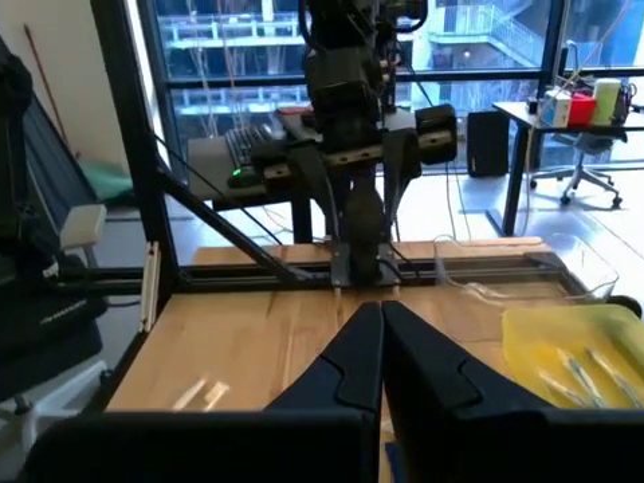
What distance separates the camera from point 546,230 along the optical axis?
9.751 ft

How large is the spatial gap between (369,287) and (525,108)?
2.360 meters

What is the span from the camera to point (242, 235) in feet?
2.559

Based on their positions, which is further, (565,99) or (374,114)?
(565,99)

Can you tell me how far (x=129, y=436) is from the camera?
0.116ft

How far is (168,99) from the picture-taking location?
3.675 m

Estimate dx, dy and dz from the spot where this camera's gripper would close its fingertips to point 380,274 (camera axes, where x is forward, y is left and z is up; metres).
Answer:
(0.688, -0.092, -0.042)

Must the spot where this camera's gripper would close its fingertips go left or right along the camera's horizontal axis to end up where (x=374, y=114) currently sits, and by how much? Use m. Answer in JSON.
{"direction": "right", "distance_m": 0.031}

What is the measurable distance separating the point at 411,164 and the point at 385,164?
0.029m

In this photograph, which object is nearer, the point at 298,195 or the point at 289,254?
the point at 298,195

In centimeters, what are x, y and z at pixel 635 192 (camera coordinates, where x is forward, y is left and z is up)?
(339.5, -256.2, 40.1)

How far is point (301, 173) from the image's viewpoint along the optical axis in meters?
0.382

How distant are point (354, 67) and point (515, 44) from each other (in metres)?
3.845

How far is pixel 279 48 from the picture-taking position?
346.3 centimetres

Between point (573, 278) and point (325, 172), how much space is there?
1.978 feet

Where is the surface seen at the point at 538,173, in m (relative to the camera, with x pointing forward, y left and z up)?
(3.597, -1.846, 0.577)

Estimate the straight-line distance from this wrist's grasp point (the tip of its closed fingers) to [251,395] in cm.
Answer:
52.5

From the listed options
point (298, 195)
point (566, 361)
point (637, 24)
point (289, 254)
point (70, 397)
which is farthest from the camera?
point (637, 24)

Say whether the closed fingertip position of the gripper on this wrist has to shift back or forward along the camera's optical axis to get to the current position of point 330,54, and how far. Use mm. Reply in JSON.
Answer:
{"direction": "forward", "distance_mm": 242}

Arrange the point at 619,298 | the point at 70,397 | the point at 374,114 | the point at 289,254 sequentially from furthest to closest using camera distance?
the point at 70,397
the point at 289,254
the point at 619,298
the point at 374,114

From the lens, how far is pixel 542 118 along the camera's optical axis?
7.425 feet

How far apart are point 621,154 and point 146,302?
422.1 centimetres

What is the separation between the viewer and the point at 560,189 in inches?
139.74

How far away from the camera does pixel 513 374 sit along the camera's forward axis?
1.930 feet

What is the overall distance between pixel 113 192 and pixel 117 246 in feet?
2.178

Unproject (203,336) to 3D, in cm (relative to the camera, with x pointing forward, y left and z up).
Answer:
(70.5, 18.8, -15.1)

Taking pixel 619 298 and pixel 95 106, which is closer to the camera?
pixel 619 298
